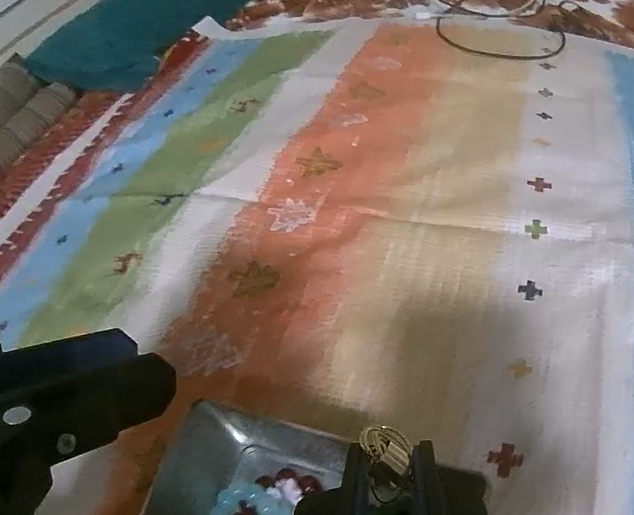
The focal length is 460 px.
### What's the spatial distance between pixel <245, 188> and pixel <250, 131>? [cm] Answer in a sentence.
From pixel <245, 188> to pixel <250, 131> it is 10.3cm.

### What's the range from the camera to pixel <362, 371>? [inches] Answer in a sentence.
From the viewpoint of this photo, pixel <362, 371> is 10.5in away.

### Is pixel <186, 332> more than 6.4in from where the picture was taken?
yes

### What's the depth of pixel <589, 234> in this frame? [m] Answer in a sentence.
The z-distance from the camera to pixel <589, 234> is 0.295m.

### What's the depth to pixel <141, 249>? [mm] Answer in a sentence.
The depth of pixel <141, 249> is 393mm.

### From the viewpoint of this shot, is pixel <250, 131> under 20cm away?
no

